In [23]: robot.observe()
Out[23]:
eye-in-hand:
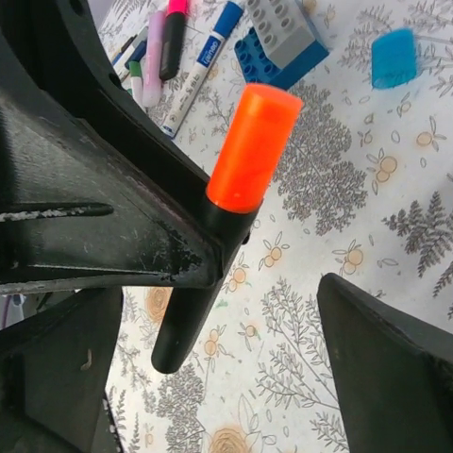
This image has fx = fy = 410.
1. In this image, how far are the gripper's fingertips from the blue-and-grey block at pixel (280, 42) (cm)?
20.6 cm
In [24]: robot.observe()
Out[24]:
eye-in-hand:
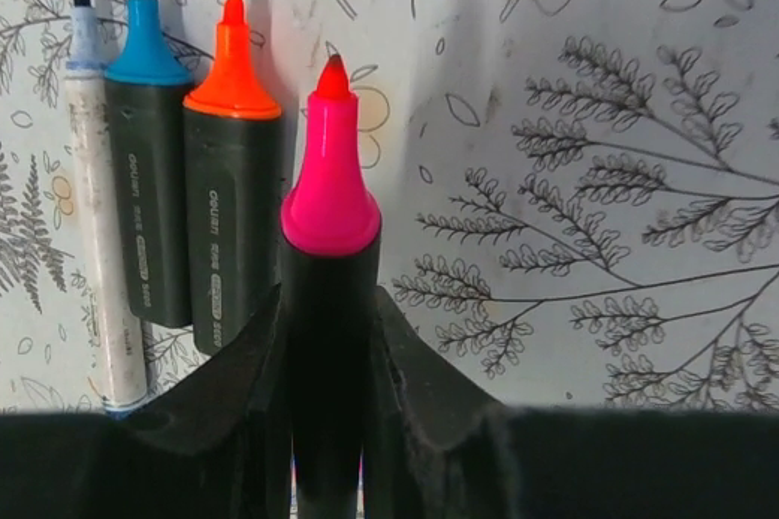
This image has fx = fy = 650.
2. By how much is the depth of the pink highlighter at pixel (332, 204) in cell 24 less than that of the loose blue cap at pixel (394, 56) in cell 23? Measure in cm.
15.4 cm
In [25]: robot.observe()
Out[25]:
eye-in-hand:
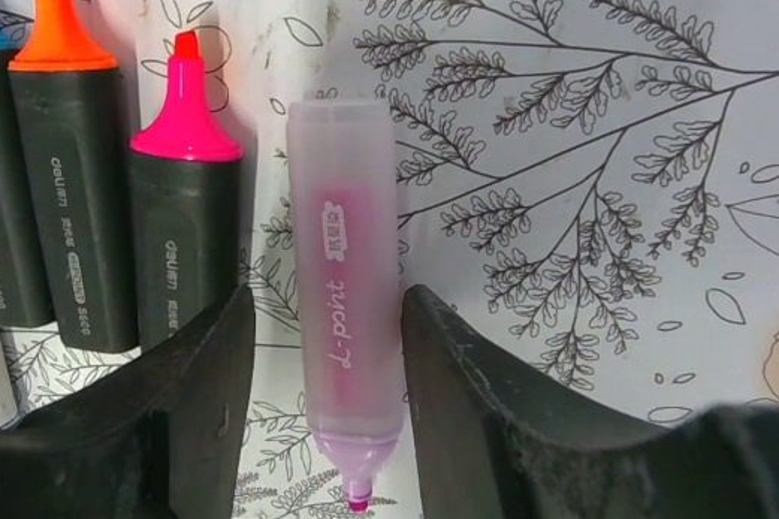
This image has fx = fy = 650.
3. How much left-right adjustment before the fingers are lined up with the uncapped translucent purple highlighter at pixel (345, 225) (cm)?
right: 0.4 cm
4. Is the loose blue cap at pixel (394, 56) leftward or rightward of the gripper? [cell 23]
right
